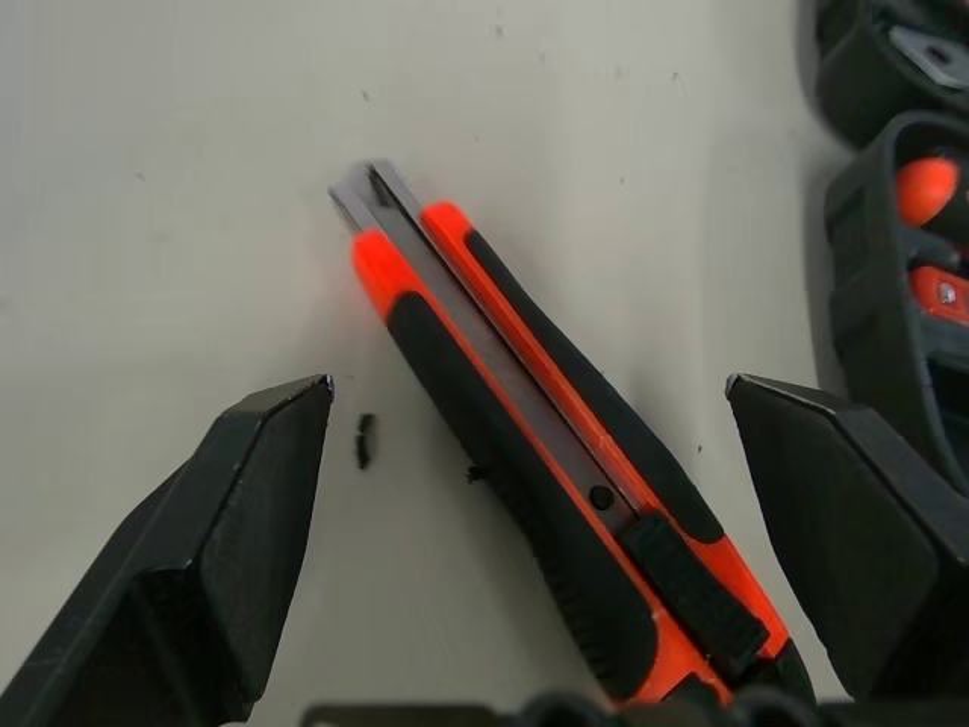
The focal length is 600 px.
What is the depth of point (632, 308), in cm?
14.3
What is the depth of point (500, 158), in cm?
15.1
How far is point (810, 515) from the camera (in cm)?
7.7
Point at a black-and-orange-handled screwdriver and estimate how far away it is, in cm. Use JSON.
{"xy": [668, 614], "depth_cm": 10.2}
